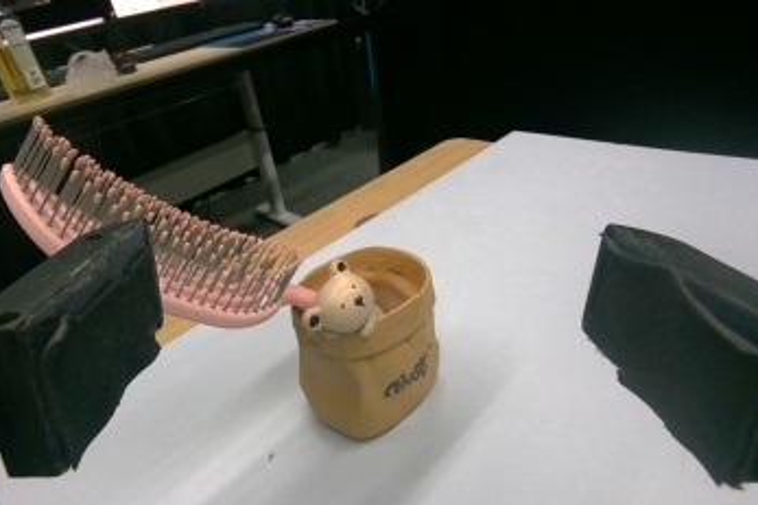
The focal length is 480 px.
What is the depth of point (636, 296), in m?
0.08
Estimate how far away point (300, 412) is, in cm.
28.8
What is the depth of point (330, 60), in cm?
237.0
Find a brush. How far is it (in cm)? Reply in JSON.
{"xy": [228, 269], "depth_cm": 19.6}
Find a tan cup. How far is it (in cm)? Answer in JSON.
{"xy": [368, 377], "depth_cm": 23.7}
